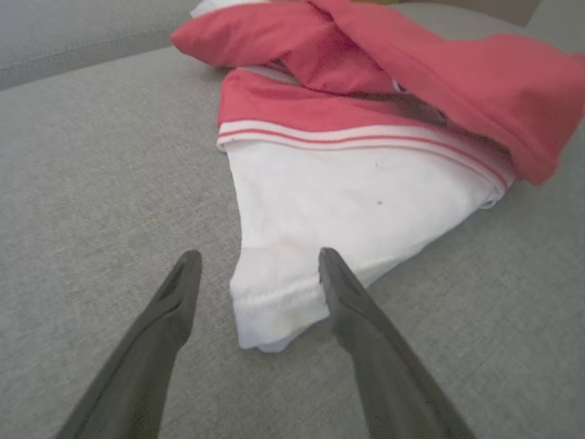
Query: Tell me the distance from the viewpoint to point (304, 96). Use centimetres. A rough figure will do. Number only.
Result: 19
Query: Camera distance of point (498, 194), in centimetres? A rough figure will do. Number only.
Result: 17
Query: Along the viewing direction, how far away is point (268, 174), in centimetres? A rough figure will do. Number only.
Result: 16
Query: Point (424, 242) vs point (64, 80): is the first one nearer the camera?
Result: Yes
Query: how far away is point (299, 146) from the camera in this shot
Use centimetres. A rough figure will do. Number only.
Result: 17
Query: Camera-to-point (80, 101) range, in centimetres? A rough figure will do. Number only.
Result: 20
Query: Work out how far point (424, 242) is from point (498, 194). Use centimetres. A rough figure will do. Number only.
Result: 6
